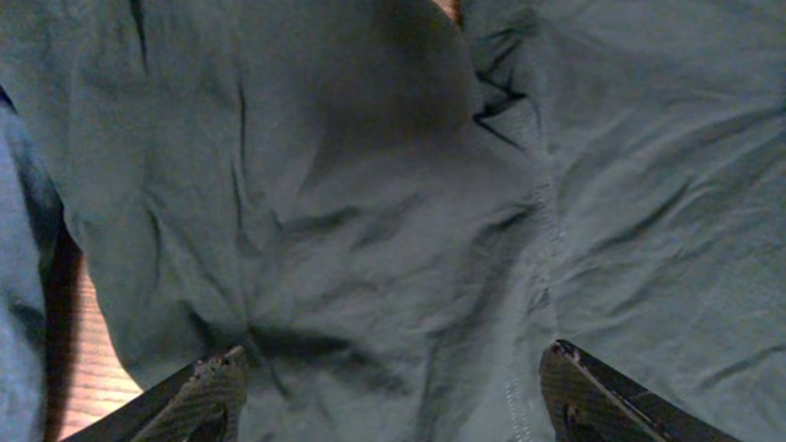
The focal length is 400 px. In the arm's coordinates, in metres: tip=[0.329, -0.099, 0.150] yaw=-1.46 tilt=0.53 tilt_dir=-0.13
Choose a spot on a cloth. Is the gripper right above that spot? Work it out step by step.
Cloth: pixel (28, 198)
Spot straight below the gripper: (360, 289)
Error right in the image ≈ -0.164 m
Error up in the image ≈ 0.049 m
Image right, in the arm's axes = (cos(yaw), sin(yaw)) = (cos(-1.46), sin(-1.46)) = (0.111, -0.994)
Image up, in the arm's axes = (-sin(yaw), cos(yaw)) = (0.994, 0.111)
Move = error right · image right + error up · image up = -0.164 · (0.111, -0.994) + 0.049 · (0.994, 0.111) = (0.031, 0.168) m
Target = tip + move = (0.329, -0.099) + (0.031, 0.168) = (0.360, 0.069) m
Distance to move = √(0.031² + 0.168²) = 0.171 m
Lined up (within 0.02 m)? 0.171 ≥ 0.02, so no
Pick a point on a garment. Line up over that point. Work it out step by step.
Garment: pixel (386, 197)
Spot straight below the gripper: (360, 289)
Error right in the image ≈ 0.016 m
Error up in the image ≈ 0.060 m
Image right, in the arm's axes = (cos(yaw), sin(yaw)) = (cos(-1.46), sin(-1.46)) = (0.111, -0.994)
Image up, in the arm's axes = (-sin(yaw), cos(yaw)) = (0.994, 0.111)
Move = error right · image right + error up · image up = 0.016 · (0.111, -0.994) + 0.060 · (0.994, 0.111) = (0.061, -0.009) m
Target = tip + move = (0.329, -0.099) + (0.061, -0.009) = (0.390, -0.108) m
Distance to move = √(0.061² + (-0.009)²) = 0.062 m
Lined up before the move (within 0.02 m)? 0.062 ≥ 0.02, so no
